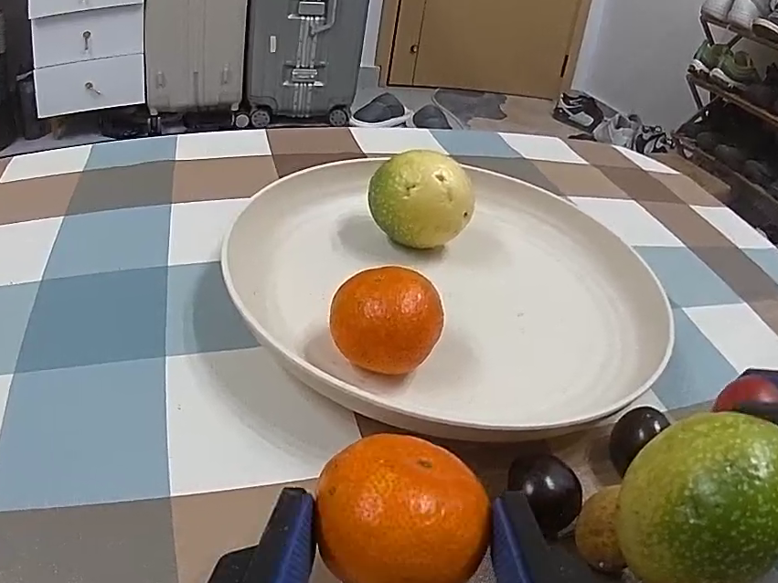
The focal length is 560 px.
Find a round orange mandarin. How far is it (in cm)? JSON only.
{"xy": [402, 518], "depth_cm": 10.2}
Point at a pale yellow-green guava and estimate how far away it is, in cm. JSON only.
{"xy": [420, 198], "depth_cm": 27.1}
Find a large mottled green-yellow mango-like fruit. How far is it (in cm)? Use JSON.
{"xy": [713, 509], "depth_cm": 12.2}
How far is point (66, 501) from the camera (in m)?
0.17
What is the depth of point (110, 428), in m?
0.20
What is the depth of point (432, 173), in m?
0.27
